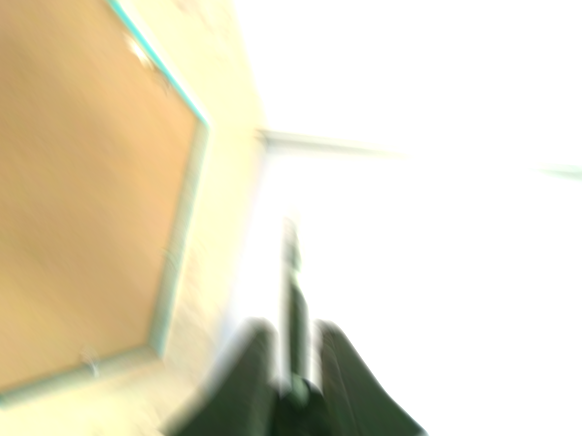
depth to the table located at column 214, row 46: 516 millimeters
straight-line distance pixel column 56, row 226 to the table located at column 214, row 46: 365 millimeters
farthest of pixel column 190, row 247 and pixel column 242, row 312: pixel column 242, row 312
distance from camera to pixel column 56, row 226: 266 millimeters
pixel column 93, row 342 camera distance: 329 millimeters
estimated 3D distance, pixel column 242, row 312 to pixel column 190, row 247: 291 millimeters
